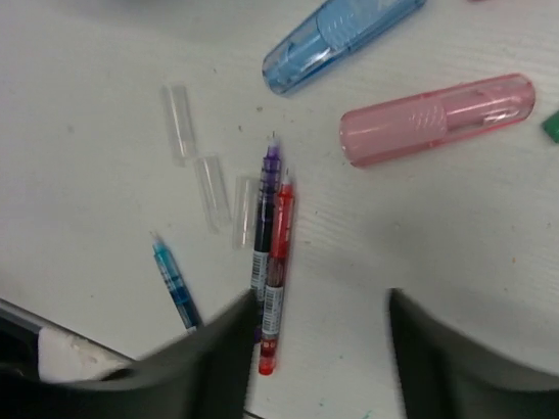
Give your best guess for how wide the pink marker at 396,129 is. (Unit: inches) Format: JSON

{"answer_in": 0.9}

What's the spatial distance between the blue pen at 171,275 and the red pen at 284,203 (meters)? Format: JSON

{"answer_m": 0.092}

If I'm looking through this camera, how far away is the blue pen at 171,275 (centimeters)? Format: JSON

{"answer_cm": 25.0}

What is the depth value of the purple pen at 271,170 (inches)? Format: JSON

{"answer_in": 8.5}

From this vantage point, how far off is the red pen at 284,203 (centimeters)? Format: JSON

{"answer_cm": 21.7}

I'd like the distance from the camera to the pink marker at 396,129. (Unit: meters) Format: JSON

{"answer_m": 0.182}

